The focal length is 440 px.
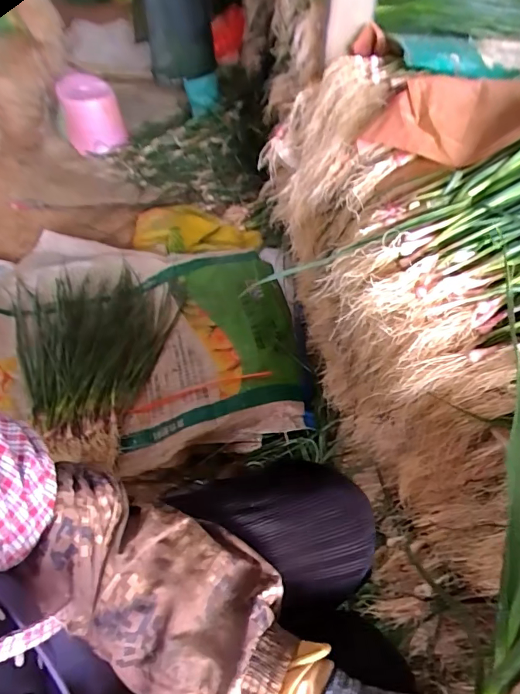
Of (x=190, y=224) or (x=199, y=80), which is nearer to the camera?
(x=190, y=224)

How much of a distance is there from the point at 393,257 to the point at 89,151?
56.06 inches

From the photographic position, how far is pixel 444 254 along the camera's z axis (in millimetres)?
529

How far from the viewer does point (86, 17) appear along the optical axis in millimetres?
1928

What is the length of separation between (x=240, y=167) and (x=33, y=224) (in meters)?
0.705

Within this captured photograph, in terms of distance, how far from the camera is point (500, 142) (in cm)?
57.4

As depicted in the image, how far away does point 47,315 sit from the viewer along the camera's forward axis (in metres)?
1.078

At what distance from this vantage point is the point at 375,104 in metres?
0.687

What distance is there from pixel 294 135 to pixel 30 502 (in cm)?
77.3

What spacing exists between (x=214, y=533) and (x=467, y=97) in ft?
2.139

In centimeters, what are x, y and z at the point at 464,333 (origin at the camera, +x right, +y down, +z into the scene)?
(23.0, -1.5, 49.6)

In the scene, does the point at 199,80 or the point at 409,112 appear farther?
the point at 199,80

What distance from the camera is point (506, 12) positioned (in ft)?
2.628

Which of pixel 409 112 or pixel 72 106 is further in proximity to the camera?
pixel 72 106

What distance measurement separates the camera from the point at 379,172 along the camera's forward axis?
0.655 metres

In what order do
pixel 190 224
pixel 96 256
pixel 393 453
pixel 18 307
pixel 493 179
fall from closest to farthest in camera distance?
1. pixel 493 179
2. pixel 393 453
3. pixel 18 307
4. pixel 96 256
5. pixel 190 224

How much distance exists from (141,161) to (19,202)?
0.433 metres

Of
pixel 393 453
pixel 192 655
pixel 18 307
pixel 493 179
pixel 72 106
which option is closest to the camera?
pixel 192 655

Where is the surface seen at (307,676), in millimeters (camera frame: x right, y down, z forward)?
(31, 219, 294)

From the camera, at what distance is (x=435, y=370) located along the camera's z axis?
493 millimetres

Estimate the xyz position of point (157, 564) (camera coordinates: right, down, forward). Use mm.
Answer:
(-77, 164, 333)

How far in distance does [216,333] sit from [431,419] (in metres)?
0.579

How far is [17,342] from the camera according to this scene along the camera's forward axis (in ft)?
3.321
